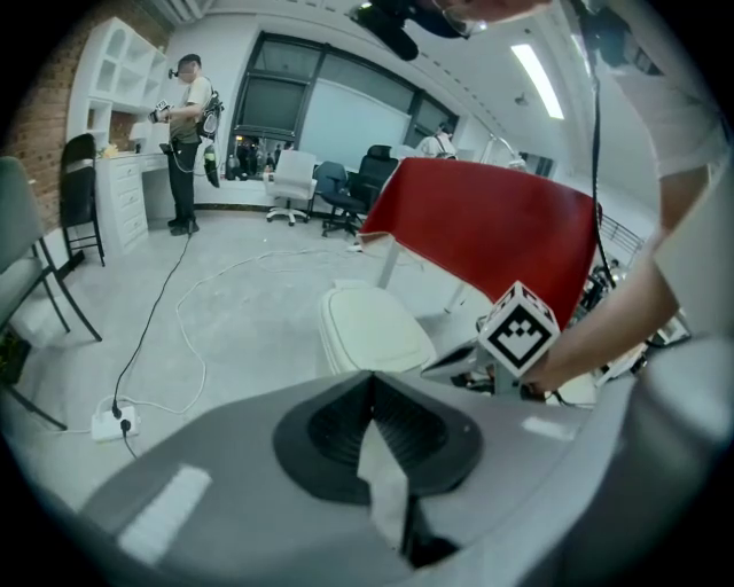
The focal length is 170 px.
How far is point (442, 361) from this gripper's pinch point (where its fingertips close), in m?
0.18

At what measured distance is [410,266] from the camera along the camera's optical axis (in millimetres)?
1698

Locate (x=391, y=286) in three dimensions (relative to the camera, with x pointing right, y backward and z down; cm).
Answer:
(17.0, -129.2, 0.3)

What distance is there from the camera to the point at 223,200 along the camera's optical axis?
1.69 metres

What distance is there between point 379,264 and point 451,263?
1.19m

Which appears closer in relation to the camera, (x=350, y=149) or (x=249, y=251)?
(x=249, y=251)

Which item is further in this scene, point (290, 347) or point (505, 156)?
point (505, 156)

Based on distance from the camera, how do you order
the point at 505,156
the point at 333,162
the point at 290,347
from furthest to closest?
the point at 505,156 → the point at 333,162 → the point at 290,347

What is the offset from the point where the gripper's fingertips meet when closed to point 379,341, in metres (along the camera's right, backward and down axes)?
(0.011, -0.204, 0.051)

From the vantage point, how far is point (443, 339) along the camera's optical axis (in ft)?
3.13

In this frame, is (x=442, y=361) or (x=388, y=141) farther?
(x=388, y=141)

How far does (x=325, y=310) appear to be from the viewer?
1.151 ft

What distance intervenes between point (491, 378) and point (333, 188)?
2.38m

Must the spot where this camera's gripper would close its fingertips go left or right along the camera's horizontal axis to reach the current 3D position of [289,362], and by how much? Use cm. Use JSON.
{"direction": "left", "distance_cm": 31.6}

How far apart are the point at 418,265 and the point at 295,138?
236.1cm

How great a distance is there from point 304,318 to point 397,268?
1.01 m

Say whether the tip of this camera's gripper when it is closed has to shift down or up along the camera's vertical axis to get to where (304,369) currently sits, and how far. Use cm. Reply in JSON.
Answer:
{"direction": "down", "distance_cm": 27.0}

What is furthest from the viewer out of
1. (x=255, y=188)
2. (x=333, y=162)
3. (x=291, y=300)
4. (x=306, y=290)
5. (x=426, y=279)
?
(x=333, y=162)

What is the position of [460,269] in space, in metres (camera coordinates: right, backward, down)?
(0.208, -0.366, -0.036)

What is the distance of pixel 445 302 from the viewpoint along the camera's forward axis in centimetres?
131.5

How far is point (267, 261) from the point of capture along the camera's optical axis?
1.11 metres

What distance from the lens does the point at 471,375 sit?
0.19m

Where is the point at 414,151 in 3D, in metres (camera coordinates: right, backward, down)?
(0.634, -2.016, -1.868)

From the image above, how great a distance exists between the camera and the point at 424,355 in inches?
12.25

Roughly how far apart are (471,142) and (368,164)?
2.53 meters

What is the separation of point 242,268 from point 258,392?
0.82 metres

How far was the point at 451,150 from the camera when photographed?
1.54m
